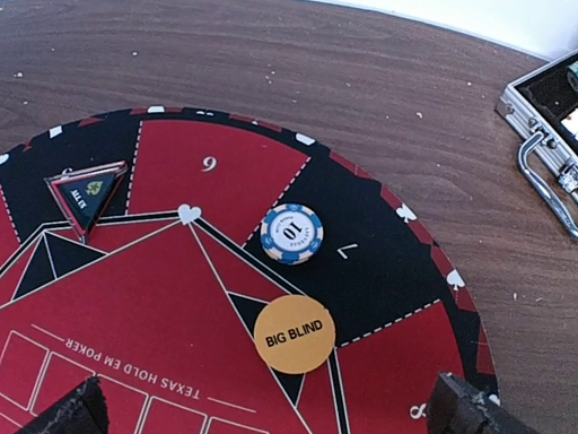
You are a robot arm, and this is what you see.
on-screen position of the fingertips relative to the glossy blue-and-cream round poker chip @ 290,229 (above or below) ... Below.
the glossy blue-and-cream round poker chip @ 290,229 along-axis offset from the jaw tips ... 15 cm.
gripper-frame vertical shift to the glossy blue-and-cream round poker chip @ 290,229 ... 3 cm down.
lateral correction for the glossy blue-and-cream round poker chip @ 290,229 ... Right.
